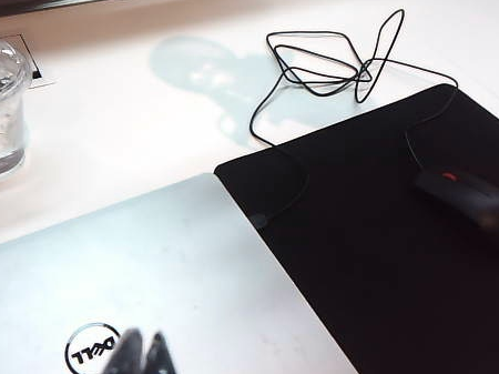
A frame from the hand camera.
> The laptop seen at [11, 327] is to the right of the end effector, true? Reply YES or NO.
NO
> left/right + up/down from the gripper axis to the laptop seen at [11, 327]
You'd move 12 centimeters left and 21 centimeters down.
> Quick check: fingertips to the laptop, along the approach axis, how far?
The laptop is 19 centimeters ahead.
